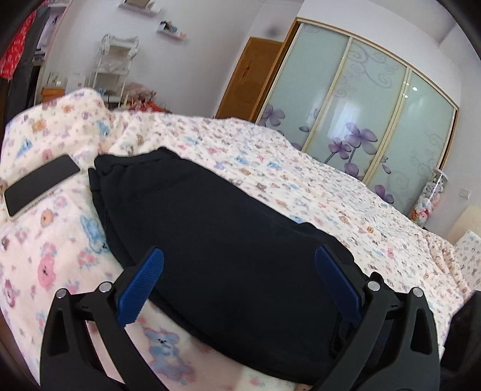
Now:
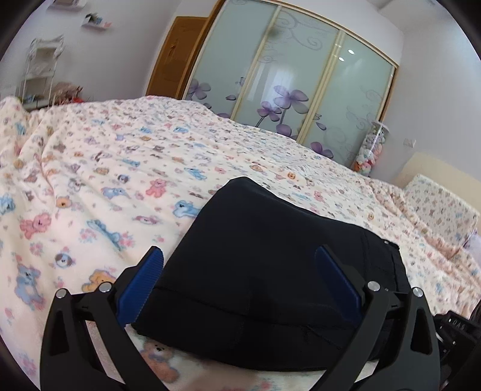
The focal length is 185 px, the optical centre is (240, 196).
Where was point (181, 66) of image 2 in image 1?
[255, 89]
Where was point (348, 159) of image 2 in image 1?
[407, 206]
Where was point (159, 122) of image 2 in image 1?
[250, 152]
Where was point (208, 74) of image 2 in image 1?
[283, 101]
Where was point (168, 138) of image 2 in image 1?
[266, 175]
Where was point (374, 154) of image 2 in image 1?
[432, 204]
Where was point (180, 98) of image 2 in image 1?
[255, 121]
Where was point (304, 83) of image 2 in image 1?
[373, 122]
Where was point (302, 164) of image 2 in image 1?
[373, 214]
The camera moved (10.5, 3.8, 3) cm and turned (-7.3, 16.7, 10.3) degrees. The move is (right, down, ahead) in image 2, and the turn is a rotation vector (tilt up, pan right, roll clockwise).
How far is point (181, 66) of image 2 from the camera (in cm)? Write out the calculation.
In image 1: (255, 89)
Lens distortion: too large to triangulate
Depth ≈ 216.3 cm
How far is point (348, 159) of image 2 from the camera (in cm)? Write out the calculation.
In image 1: (407, 206)
Lens distortion: too large to triangulate
Depth ≈ 200.1 cm
